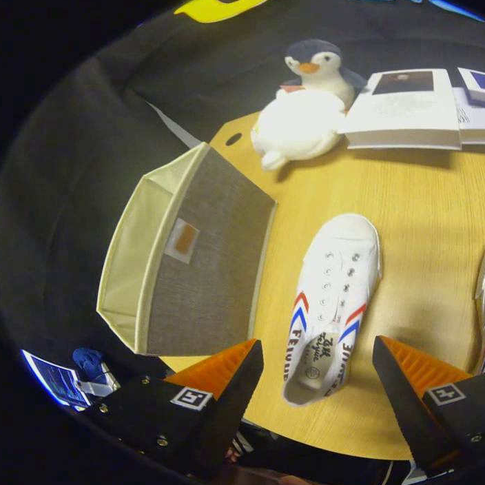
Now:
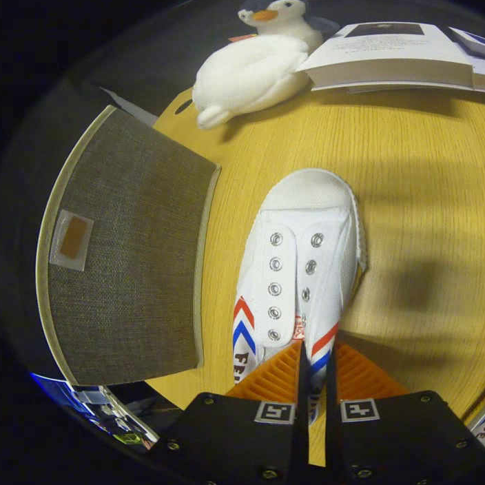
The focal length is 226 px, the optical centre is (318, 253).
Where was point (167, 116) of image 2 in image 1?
[218, 145]
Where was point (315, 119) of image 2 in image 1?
[349, 170]
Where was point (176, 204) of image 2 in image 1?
[249, 227]
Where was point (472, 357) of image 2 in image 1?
[454, 339]
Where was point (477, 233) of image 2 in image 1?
[456, 255]
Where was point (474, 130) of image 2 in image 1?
[463, 179]
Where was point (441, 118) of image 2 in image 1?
[440, 171]
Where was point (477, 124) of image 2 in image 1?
[467, 173]
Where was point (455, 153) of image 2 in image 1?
[445, 199]
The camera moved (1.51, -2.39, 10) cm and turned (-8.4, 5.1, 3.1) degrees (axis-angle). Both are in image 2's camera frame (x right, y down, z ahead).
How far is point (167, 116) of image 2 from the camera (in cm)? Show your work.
Match in image 1: (218, 145)
Lens distortion: too large to triangulate
Depth ≈ 39.5 cm
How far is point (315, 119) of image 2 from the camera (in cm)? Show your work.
Match in image 1: (349, 170)
Lens distortion: too large to triangulate
Depth ≈ 22.0 cm
